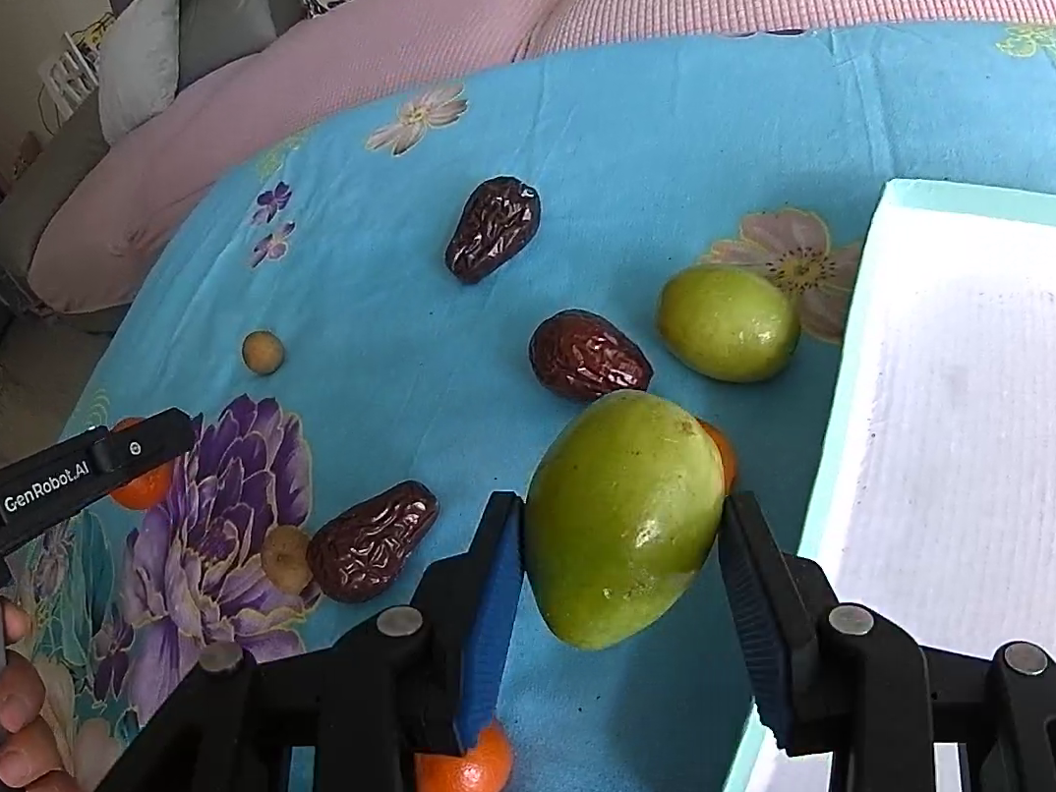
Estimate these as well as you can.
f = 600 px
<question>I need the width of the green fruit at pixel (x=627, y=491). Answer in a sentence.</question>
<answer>A gripper closing on the green fruit at pixel (x=627, y=491) needs an opening of about 4 cm.</answer>
